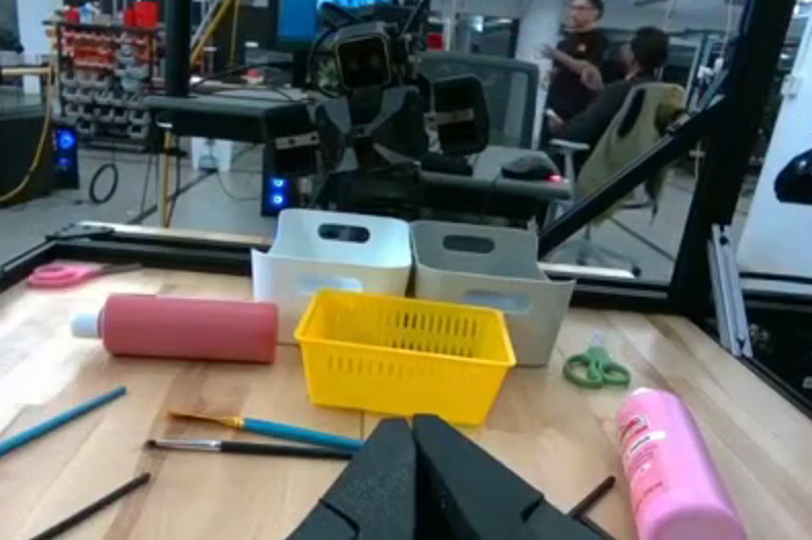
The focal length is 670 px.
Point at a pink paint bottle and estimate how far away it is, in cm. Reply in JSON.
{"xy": [688, 522], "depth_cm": 32.4}
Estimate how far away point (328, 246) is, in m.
0.715
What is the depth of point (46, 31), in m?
4.082
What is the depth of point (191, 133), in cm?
119.5
